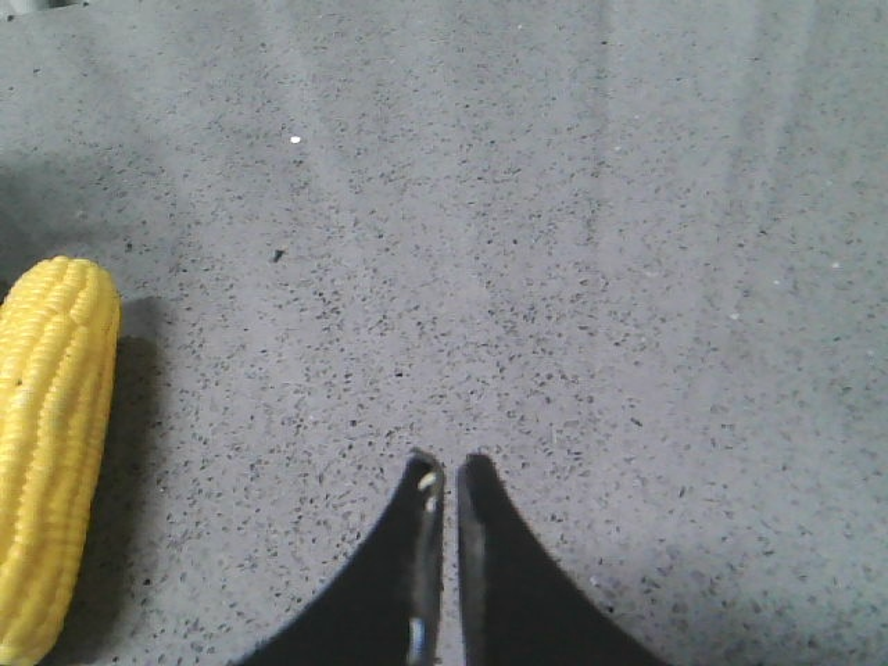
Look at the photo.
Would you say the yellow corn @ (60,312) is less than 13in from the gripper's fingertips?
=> yes
